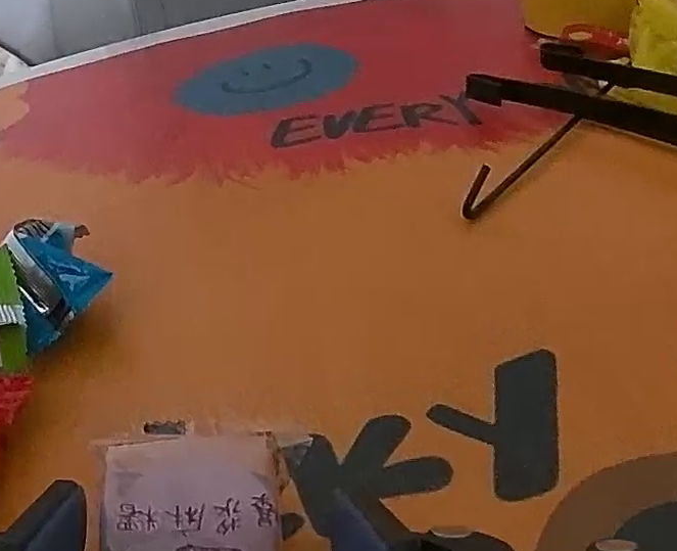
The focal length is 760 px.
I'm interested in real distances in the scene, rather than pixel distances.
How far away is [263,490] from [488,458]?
0.070 metres

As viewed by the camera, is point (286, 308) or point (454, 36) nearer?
point (286, 308)

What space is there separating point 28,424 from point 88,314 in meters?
0.050

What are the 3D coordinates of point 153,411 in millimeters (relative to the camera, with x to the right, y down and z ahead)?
(-50, 37, 203)

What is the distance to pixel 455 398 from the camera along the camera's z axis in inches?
7.65

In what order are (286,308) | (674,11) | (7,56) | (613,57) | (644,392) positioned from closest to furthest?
(644,392)
(286,308)
(674,11)
(613,57)
(7,56)

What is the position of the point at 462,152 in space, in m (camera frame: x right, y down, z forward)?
(0.049, -0.048, 0.296)

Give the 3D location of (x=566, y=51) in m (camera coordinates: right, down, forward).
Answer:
(0.106, -0.101, 0.328)

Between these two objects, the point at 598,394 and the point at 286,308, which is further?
the point at 286,308

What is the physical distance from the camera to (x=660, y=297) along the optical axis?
0.707 feet

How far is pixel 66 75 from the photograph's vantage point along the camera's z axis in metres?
0.450

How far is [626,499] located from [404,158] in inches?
6.76

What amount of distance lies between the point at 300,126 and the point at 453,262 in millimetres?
123

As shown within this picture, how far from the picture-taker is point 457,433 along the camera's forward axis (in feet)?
0.605

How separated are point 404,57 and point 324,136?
3.65 inches

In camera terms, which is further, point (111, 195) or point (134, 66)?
point (134, 66)

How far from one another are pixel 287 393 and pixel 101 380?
5.7 centimetres

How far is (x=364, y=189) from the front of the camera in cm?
28.3

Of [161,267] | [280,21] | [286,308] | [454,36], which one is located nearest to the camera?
[286,308]

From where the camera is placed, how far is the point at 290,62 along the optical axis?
39.9 cm

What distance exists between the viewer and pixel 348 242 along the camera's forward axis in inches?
10.08

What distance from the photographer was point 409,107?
33.7 centimetres

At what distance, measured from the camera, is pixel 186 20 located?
6.092 ft
